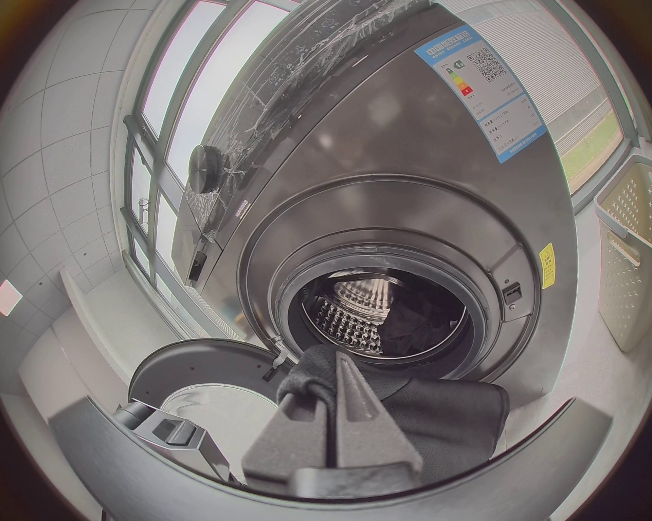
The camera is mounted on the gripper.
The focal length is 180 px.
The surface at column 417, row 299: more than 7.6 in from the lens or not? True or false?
true
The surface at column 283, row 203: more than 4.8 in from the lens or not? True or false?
true
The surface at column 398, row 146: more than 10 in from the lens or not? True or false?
false
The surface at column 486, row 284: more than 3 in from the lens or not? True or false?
true
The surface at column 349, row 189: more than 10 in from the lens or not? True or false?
false
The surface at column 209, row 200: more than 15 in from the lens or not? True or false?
false
